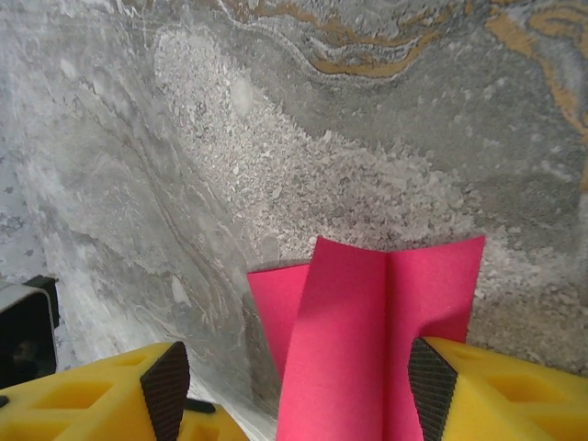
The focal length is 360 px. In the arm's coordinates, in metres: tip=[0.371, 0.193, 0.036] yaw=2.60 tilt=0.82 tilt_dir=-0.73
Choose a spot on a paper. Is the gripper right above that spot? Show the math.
Paper: at (342, 316)
Where the gripper would land: (333, 334)
Error right in the image ≈ 0.001 m
Error up in the image ≈ 0.006 m
Image right, in the arm's axes = (cos(yaw), sin(yaw)) = (cos(2.60), sin(2.60)) = (-0.857, 0.516)
Image up, in the arm's axes = (-sin(yaw), cos(yaw)) = (-0.516, -0.857)
Move = error right × image right + error up × image up = 0.001 × (-0.857, 0.516) + 0.006 × (-0.516, -0.857) = (-0.004, -0.005) m
Target = tip + move = (0.371, 0.193) + (-0.004, -0.005) = (0.367, 0.188) m
Length of the move = √((-0.004)² + (-0.005)²) = 0.006 m
Lined up (within 0.02 m)? 0.006 < 0.02, so yes
